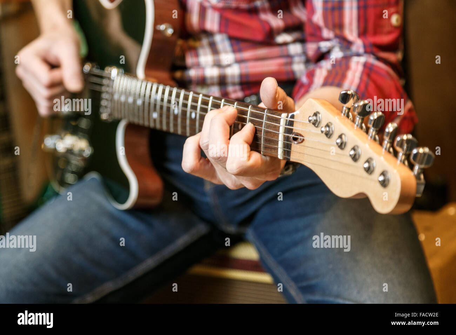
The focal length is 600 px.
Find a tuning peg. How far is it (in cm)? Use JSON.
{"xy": [420, 164], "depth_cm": 49.5}
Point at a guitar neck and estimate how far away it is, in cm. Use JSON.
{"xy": [189, 112], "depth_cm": 66.5}
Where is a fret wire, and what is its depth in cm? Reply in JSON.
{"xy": [263, 130], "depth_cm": 58.1}
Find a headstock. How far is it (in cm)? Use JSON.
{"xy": [358, 153], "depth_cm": 51.7}
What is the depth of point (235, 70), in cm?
77.4
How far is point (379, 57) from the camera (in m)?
0.706
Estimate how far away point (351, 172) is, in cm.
52.9
